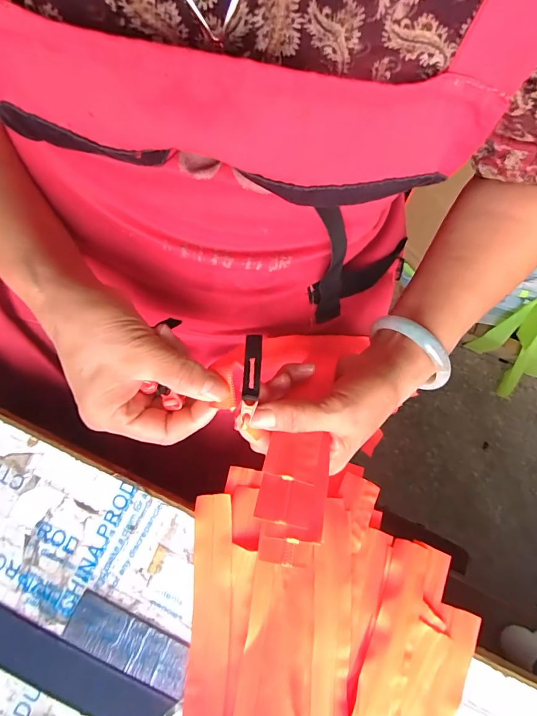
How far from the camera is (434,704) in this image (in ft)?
0.95

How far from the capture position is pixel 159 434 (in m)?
0.23

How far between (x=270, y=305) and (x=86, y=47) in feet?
0.66

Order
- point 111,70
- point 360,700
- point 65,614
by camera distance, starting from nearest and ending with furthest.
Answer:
point 111,70
point 360,700
point 65,614

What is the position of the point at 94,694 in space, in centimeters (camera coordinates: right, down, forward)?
(-13.7, 26.5, 29.5)

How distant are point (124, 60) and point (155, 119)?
2.2 centimetres

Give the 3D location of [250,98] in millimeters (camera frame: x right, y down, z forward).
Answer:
(-7, -109, 158)

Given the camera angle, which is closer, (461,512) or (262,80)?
(262,80)

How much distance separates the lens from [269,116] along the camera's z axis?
0.16 metres

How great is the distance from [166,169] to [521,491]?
120.2cm

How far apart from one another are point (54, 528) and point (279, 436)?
0.22m

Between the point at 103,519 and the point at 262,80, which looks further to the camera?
the point at 103,519

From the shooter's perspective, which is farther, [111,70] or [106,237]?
[106,237]

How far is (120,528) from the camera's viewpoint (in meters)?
0.32

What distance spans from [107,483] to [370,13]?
13.97 inches

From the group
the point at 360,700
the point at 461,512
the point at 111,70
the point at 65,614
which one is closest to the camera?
the point at 111,70

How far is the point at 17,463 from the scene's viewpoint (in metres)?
0.33

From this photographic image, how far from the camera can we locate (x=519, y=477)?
1.04 metres

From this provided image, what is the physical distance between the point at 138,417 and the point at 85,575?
0.594 ft

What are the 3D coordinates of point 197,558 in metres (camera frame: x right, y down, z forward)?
(-0.060, 0.167, 0.313)

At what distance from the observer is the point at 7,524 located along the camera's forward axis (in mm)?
320

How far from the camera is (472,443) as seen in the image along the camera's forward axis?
1093 millimetres

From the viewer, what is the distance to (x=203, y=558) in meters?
0.31
